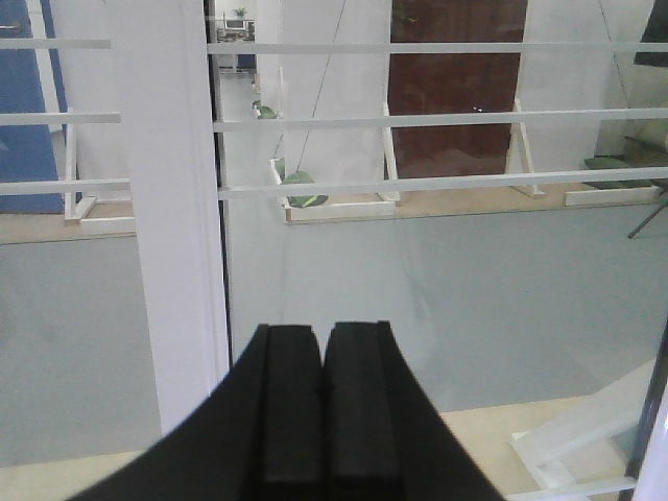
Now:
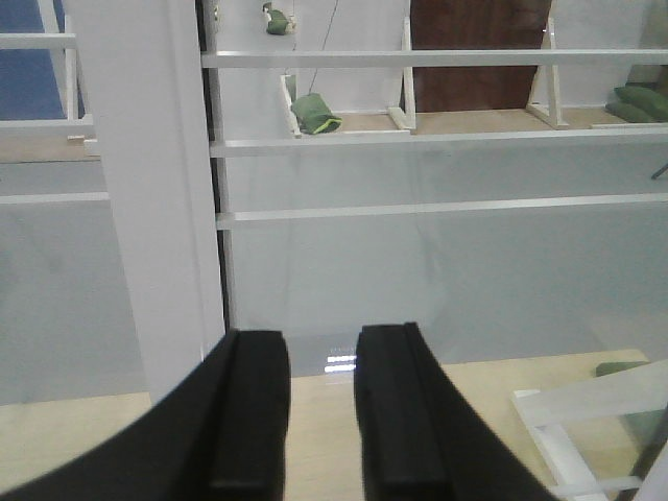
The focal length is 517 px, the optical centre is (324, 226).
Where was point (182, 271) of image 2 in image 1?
[190, 219]
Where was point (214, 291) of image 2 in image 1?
[217, 241]
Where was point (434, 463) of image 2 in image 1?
on the gripper
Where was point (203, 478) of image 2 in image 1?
on the gripper
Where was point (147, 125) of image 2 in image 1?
[166, 81]
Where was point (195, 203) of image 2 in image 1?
[203, 152]
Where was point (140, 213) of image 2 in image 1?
[156, 161]
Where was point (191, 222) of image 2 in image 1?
[199, 171]
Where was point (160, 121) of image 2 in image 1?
[176, 78]
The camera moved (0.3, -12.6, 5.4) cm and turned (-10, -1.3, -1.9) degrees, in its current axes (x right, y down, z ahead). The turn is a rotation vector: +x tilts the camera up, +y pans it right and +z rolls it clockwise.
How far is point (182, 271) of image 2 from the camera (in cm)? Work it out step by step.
Match in image 1: (190, 219)
Lens distortion: small
With the camera's turn undone = (190, 219) rotated by (10, 1.3, 1.9) degrees = (202, 124)
Parallax in y = 124 − 271 = -147 px
Pixels from centre = 124 − 226 = -102 px
Depth = (focal length × move down − pixels from centre × move ahead) ÷ parallax = (517 × (-12.6) − (-102) × 5.4) ÷ (-147) = (-6514.2 − (-550.8)) ÷ (-147) = -5963.4 ÷ (-147) = 40.6 cm
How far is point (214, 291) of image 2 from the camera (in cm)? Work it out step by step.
Match in image 1: (217, 241)
Lens distortion: small
With the camera's turn undone = (217, 241) rotated by (10, 1.3, 1.9) degrees = (229, 147)
Parallax in y = 147 − 291 = -144 px
Pixels from centre = 147 − 226 = -79 px
Depth = (focal length × move down − pixels from centre × move ahead) ÷ parallax = (517 × (-12.6) − (-79) × 5.4) ÷ (-144) = (-6514.2 − (-426.6)) ÷ (-144) = -6087.6 ÷ (-144) = 42.3 cm
